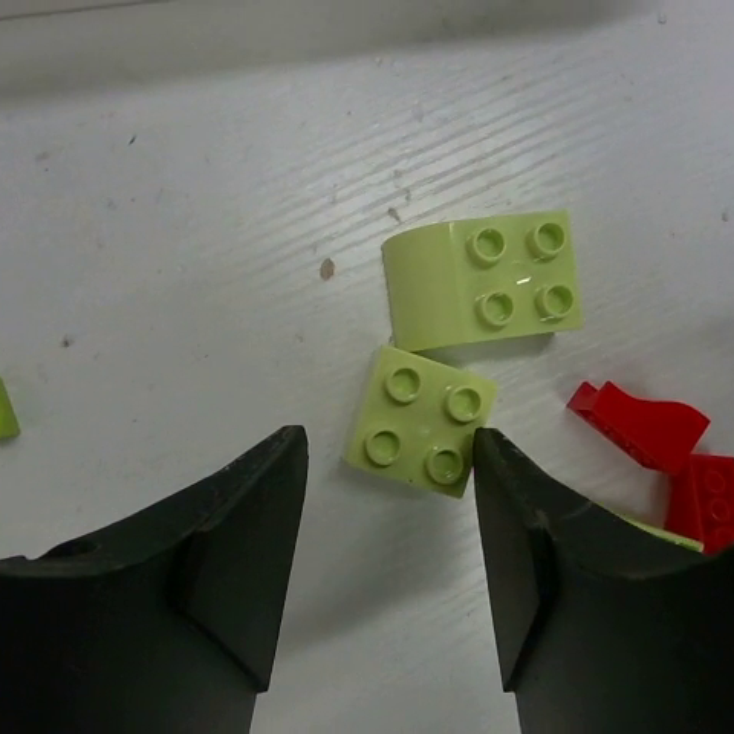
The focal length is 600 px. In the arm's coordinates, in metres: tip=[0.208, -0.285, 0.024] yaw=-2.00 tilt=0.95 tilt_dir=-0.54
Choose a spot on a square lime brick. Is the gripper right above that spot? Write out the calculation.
Square lime brick: at (422, 418)
Where the gripper would land: (397, 440)
Offset right in the image ≈ 0.006 m
Offset up in the image ≈ 0.005 m
Image right, in the arm's axes = (cos(yaw), sin(yaw)) = (cos(-2.00), sin(-2.00)) = (-0.416, -0.909)
Image up, in the arm's axes = (-sin(yaw), cos(yaw)) = (0.909, -0.416)
Move = offset right * image right + offset up * image up = 0.006 * (-0.416, -0.909) + 0.005 * (0.909, -0.416) = (0.002, -0.008) m
New position = tip + move = (0.208, -0.285) + (0.002, -0.008) = (0.210, -0.293) m
Distance to move = sqrt(0.002^2 + (-0.008)^2) = 0.008 m
Lined up (within 0.02 m)? 0.008 < 0.02, so yes
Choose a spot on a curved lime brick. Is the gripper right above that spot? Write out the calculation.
Curved lime brick: at (485, 280)
Where the gripper would land: (397, 440)
Offset right in the image ≈ 0.022 m
Offset up in the image ≈ 0.040 m
Image right, in the arm's axes = (cos(yaw), sin(yaw)) = (cos(-2.00), sin(-2.00)) = (-0.416, -0.909)
Image up, in the arm's axes = (-sin(yaw), cos(yaw)) = (0.909, -0.416)
Move = offset right * image right + offset up * image up = 0.022 * (-0.416, -0.909) + 0.040 * (0.909, -0.416) = (0.027, -0.037) m
New position = tip + move = (0.208, -0.285) + (0.027, -0.037) = (0.235, -0.322) m
Distance to move = sqrt(0.027^2 + (-0.037)^2) = 0.046 m
Lined up (within 0.02 m)? 0.046 >= 0.02, so no
